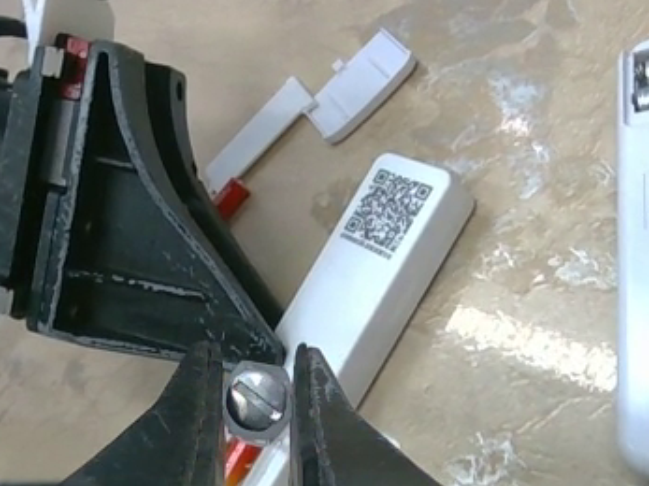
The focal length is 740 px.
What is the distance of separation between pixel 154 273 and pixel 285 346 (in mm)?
52

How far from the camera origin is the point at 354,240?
257mm

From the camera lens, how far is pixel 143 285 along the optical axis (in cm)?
24.5

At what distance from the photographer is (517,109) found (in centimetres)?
26.7

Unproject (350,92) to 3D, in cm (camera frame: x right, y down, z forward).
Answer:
(1.1, -6.4, 31.9)

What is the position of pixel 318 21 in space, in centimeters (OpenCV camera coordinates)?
(-0.3, -10.5, 35.4)

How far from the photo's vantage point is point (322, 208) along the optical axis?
30.2 centimetres

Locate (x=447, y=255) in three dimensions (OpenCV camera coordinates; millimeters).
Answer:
(42, 4, 258)

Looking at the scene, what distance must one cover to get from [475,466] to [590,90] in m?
0.129

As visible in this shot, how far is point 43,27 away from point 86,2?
0.084ft

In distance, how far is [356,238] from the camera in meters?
0.257

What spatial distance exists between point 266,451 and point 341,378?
0.037 meters

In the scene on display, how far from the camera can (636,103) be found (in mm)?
226

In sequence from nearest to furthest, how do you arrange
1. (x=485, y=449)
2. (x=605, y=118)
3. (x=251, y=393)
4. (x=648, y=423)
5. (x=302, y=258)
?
(x=251, y=393)
(x=648, y=423)
(x=485, y=449)
(x=605, y=118)
(x=302, y=258)

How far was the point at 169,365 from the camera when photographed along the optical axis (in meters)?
0.317

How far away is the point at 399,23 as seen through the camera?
32.1cm

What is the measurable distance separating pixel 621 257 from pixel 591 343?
2.8 centimetres

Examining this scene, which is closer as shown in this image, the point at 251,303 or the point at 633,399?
the point at 633,399

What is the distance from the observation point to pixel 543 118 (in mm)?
260

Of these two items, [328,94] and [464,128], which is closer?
[464,128]

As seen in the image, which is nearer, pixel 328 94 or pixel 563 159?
pixel 563 159

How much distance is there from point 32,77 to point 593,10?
19.2 centimetres

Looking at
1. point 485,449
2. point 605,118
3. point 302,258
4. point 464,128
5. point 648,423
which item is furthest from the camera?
point 302,258
